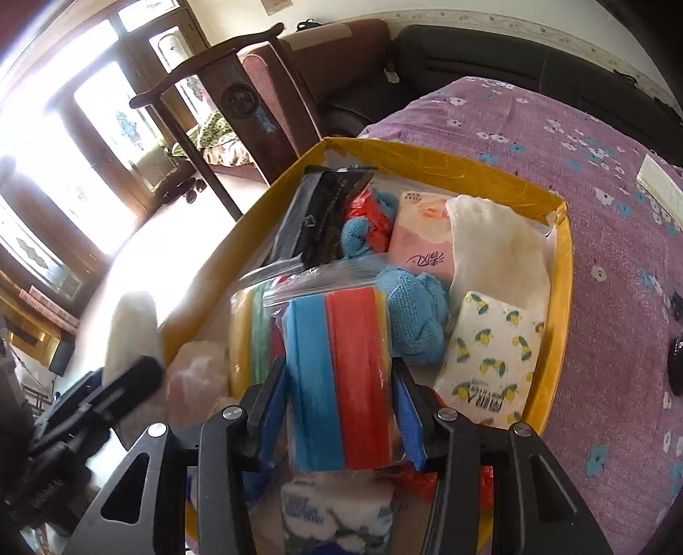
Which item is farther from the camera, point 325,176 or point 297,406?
point 325,176

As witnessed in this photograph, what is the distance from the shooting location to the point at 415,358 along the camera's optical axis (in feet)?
0.39

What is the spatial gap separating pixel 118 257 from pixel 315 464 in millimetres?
3025

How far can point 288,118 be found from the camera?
954mm

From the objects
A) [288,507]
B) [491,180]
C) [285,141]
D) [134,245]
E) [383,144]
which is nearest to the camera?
[288,507]

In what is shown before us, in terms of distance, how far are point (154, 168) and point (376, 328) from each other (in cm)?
302.2

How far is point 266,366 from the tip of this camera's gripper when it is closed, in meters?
0.04

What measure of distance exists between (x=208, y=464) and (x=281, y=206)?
203mm

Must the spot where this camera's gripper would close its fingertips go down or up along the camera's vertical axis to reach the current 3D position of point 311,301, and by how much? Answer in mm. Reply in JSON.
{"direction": "up", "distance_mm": 33}

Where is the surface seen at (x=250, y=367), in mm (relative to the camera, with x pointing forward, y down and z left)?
(143, 43, 51)

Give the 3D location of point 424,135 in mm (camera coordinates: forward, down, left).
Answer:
(257, -188, -103)

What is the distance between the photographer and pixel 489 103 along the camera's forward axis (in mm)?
302

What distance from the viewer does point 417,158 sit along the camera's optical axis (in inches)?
7.53

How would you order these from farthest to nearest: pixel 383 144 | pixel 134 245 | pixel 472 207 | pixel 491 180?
1. pixel 134 245
2. pixel 383 144
3. pixel 491 180
4. pixel 472 207

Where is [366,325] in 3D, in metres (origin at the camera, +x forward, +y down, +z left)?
(0.108, 0.013, -0.012)

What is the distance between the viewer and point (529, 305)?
0.13 m

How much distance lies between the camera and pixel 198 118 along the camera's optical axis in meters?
2.04

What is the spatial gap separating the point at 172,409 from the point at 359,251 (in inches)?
6.48

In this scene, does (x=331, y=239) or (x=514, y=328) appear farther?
(x=331, y=239)

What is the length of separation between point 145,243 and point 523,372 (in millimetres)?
2681

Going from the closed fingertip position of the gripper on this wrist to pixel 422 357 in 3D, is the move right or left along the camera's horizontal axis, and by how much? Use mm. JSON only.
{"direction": "right", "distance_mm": 40}

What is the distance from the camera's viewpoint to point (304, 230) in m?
0.17

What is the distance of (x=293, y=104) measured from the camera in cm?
92.5

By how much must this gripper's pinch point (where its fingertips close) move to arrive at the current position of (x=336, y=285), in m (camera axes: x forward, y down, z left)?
(0.003, -0.041, 0.002)

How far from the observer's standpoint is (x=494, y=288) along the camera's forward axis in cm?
13.3

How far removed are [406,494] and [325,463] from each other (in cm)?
6.4

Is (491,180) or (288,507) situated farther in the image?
(491,180)
